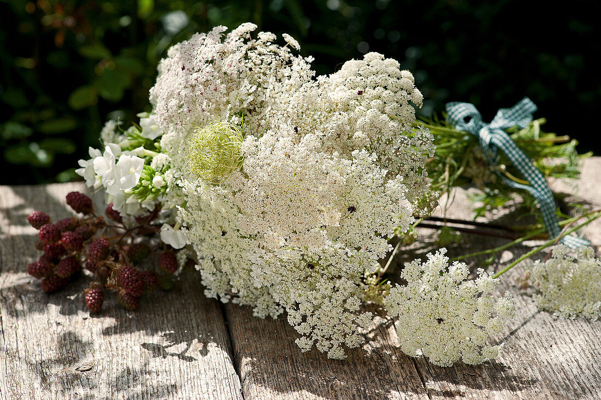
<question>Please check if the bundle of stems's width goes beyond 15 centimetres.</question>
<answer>no</answer>
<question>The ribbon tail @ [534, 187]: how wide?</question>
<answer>approx. 1.7 centimetres</answer>
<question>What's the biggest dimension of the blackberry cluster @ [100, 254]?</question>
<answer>approx. 11.2 centimetres</answer>
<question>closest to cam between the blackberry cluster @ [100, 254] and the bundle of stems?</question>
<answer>the blackberry cluster</answer>
